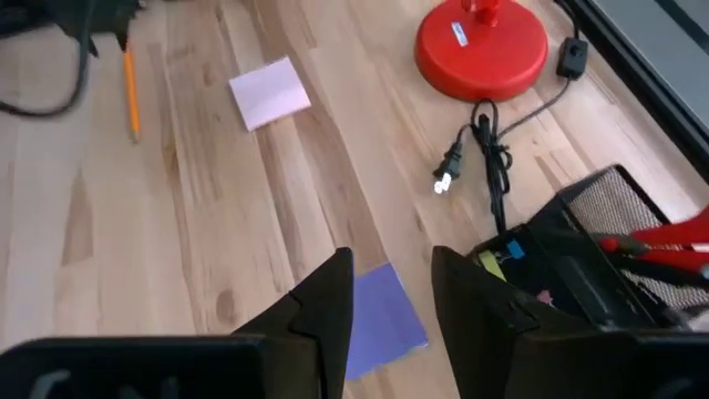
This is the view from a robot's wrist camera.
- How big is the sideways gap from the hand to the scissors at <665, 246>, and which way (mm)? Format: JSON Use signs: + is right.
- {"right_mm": 187}
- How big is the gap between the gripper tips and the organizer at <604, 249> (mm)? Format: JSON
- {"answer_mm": 219}
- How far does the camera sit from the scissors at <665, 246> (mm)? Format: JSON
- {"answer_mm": 231}
